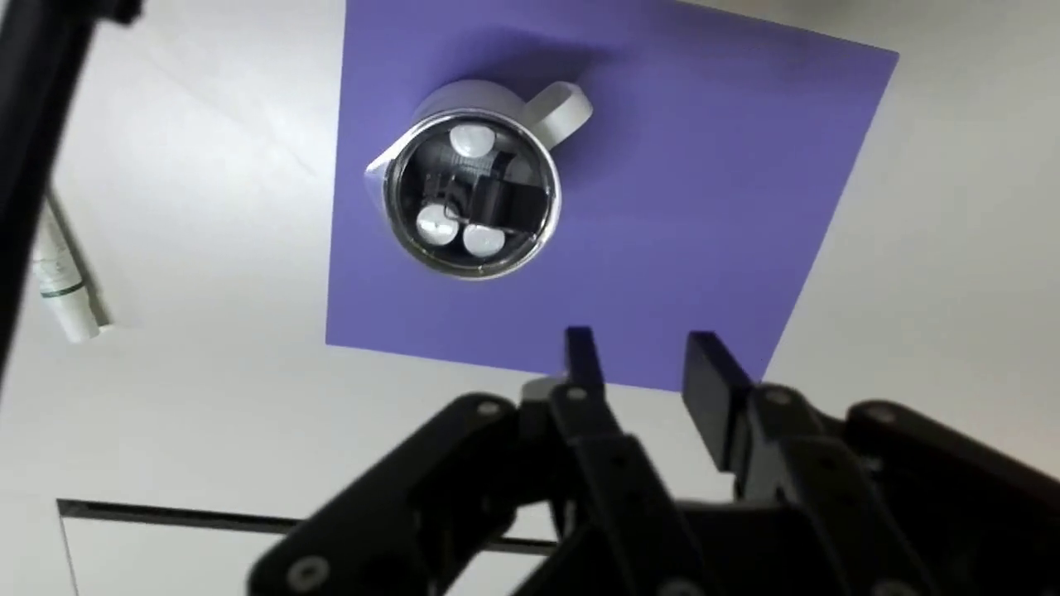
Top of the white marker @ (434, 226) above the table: 9.1 centimeters
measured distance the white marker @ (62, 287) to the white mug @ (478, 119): 30.1 centimeters
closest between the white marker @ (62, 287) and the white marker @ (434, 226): the white marker @ (434, 226)
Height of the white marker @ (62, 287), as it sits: 2.0 centimeters
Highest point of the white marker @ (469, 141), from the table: 9.1 centimeters
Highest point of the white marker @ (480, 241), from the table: 9.3 centimeters
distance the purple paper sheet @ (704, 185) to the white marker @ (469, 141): 18.0 centimeters
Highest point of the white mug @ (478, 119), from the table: 9.8 centimeters
